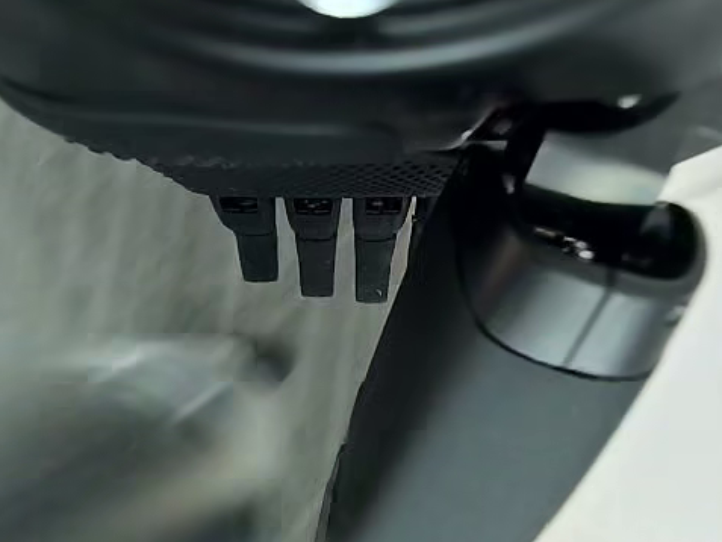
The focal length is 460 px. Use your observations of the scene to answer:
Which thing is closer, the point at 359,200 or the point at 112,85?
the point at 112,85

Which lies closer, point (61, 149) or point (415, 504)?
point (415, 504)

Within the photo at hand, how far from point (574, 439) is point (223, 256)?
1.875ft

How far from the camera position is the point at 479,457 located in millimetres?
71

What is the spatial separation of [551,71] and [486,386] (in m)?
0.041

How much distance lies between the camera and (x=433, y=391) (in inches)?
2.75

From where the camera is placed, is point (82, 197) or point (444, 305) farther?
point (82, 197)

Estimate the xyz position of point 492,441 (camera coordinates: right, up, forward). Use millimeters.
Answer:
(20, -26, 69)

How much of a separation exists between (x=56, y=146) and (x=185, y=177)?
0.593 m

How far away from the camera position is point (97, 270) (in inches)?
21.75

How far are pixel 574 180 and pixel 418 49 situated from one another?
0.090 feet

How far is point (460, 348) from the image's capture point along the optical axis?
6.6 centimetres

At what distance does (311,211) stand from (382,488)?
0.077m

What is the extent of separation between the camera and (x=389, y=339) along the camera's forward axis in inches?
3.10

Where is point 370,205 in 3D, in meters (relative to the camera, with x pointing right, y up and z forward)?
(0.002, 0.017, 0.120)

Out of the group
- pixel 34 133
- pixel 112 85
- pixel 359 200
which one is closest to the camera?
pixel 112 85

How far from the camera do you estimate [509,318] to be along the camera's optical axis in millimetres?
61

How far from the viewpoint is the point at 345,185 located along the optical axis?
3.70 inches

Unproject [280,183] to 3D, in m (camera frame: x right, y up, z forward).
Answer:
(-0.017, 0.018, 0.095)

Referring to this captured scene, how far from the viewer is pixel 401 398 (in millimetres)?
75

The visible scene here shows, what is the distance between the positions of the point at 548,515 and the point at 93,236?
606 mm

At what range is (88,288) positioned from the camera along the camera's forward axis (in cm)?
54.6

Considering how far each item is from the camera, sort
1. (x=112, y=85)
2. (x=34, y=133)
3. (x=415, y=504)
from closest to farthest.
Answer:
(x=112, y=85) → (x=415, y=504) → (x=34, y=133)
